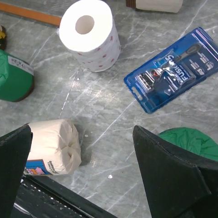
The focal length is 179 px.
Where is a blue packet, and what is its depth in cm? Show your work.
Pixel: (177, 67)
Edges: (136, 98), (215, 44)
Size in the image = √((215 − 136)² + (98 − 44)²) = 96 px
True size ≈ 19.7 cm
Distance from the camera = focal length × true size ÷ size in the image = 179 × 19.7 ÷ 96 = 36.7 cm
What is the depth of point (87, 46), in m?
0.33
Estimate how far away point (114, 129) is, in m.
0.41
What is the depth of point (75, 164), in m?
0.37
